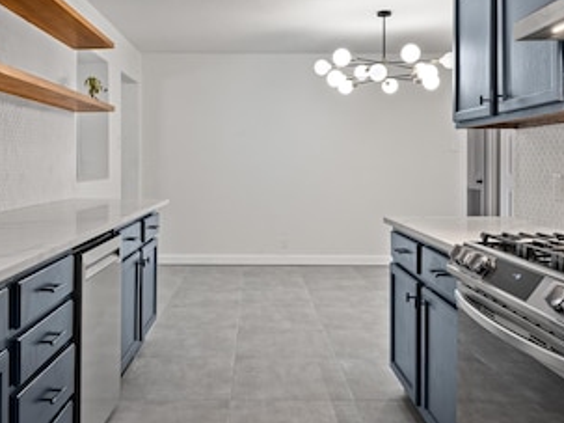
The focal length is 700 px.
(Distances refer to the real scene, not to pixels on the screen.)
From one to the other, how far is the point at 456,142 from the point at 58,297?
632cm

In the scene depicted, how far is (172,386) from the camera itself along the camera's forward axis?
12.0ft

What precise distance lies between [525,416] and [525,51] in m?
1.49

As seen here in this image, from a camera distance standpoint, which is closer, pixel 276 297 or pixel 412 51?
pixel 412 51

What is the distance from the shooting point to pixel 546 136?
3.52 meters

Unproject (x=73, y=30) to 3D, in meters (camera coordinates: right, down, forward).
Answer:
(-1.25, -1.09, 4.06)

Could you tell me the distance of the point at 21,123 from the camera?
386 centimetres

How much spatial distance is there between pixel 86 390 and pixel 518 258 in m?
1.71

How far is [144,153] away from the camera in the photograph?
303 inches

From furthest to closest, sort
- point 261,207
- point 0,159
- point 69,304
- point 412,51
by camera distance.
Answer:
point 261,207 → point 412,51 → point 0,159 → point 69,304

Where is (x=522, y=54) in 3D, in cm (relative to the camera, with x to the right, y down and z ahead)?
(94, -62, 275)

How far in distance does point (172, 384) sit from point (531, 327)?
235 centimetres

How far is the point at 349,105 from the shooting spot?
7858 millimetres

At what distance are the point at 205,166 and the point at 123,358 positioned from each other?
14.3 ft

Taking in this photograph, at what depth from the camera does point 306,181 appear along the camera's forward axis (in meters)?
7.89

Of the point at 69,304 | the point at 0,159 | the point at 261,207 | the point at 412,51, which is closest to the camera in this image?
the point at 69,304

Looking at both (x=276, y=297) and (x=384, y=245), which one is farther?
(x=384, y=245)

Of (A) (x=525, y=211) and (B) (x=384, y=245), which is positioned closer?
(A) (x=525, y=211)

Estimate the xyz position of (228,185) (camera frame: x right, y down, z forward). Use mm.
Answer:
(-616, -302, 7847)

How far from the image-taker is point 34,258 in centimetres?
203

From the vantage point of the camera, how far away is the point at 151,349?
4.33 metres

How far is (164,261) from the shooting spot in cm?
779

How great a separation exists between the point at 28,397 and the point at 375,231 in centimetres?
614
